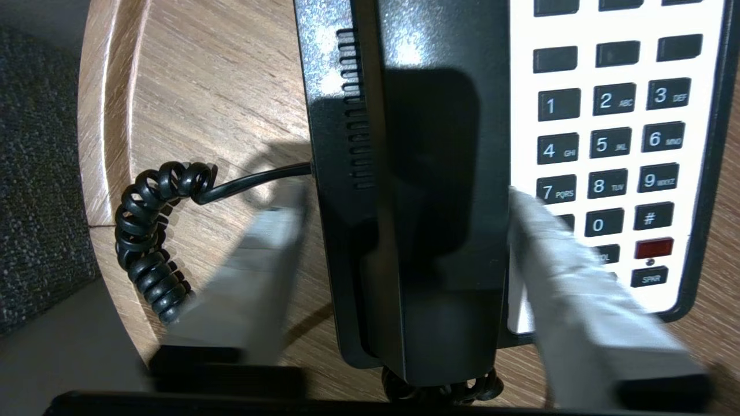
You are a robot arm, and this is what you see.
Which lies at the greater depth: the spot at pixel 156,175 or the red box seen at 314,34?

This photo doesn't show any red box.

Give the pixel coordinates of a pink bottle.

No pink bottle in view, so I can't say.

The spot at pixel 461,66 or the spot at pixel 481,320, farther from camera?

The spot at pixel 481,320

Point to the handset, then give the depth in m.

439,174, 0.10 m

If I'm looking through this camera, how far away is the spot at pixel 568,140? Roughly is fine.

0.13 m

